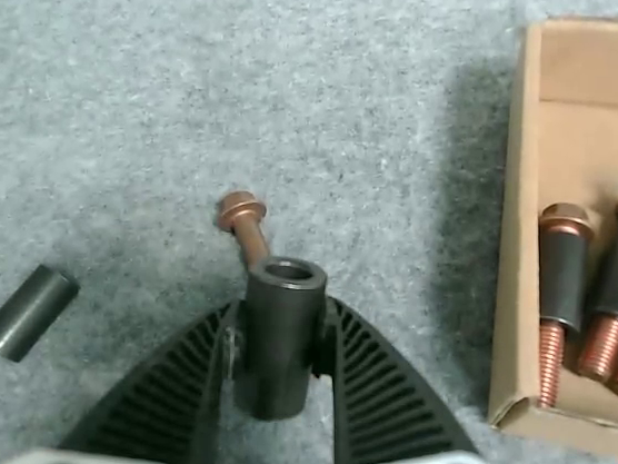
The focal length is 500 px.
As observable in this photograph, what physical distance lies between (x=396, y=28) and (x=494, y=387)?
0.19 metres

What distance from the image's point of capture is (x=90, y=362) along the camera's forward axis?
18.3 cm

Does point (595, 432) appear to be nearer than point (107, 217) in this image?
Yes

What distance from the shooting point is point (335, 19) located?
27.5cm

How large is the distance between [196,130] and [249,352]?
144mm

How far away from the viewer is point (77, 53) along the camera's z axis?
0.28 meters

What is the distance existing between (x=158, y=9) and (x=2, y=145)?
119mm

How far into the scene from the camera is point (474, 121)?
227mm

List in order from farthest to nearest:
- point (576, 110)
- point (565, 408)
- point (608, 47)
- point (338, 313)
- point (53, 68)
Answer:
1. point (53, 68)
2. point (576, 110)
3. point (608, 47)
4. point (565, 408)
5. point (338, 313)

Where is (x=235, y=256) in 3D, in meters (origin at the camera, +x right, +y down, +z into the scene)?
(-0.030, 0.010, 0.201)

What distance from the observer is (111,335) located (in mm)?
188

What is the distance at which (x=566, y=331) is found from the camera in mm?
162

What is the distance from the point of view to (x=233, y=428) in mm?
167

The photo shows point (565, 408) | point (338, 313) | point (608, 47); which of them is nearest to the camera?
point (338, 313)

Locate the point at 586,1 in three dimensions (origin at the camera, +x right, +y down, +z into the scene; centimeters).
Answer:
(14.7, -12.2, 26.4)

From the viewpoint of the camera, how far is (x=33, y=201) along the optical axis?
0.23 metres

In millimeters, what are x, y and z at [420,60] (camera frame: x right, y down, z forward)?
(56, -86, 252)

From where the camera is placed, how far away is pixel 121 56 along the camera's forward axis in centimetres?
27.5

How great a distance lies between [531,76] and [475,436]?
0.417ft

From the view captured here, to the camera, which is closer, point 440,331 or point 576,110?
point 440,331

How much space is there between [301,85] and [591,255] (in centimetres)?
15.0

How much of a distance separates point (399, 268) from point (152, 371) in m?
0.12

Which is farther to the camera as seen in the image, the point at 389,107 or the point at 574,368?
the point at 389,107
